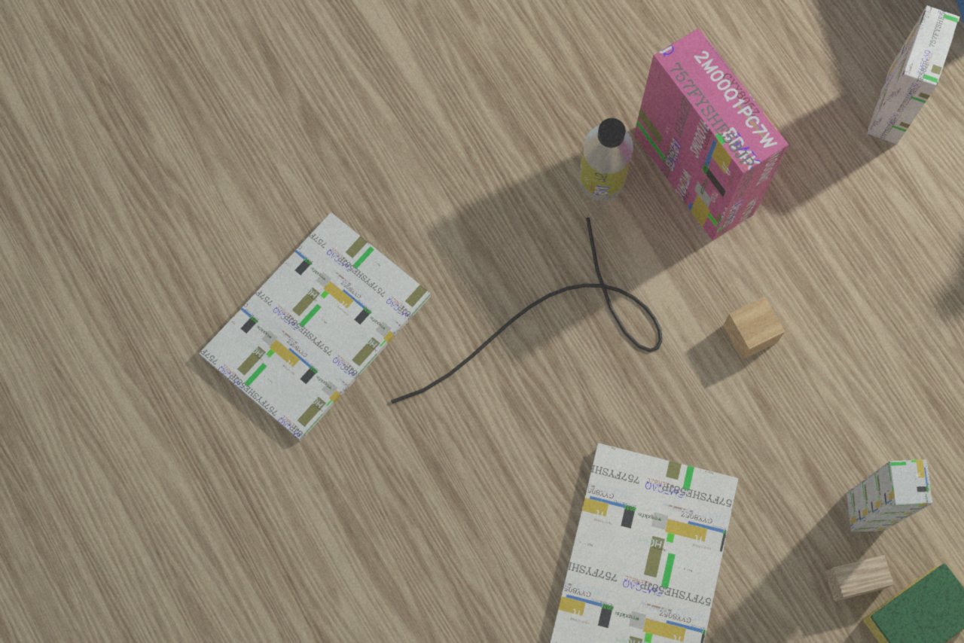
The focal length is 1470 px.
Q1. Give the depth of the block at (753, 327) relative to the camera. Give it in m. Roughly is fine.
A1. about 1.6 metres

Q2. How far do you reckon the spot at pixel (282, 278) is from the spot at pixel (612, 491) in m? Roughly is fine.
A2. about 0.4 metres

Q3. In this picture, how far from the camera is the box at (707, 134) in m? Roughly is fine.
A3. about 1.5 metres

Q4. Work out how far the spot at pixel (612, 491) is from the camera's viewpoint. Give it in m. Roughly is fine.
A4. about 1.6 metres

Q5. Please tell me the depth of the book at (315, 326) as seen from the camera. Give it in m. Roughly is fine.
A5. about 1.7 metres

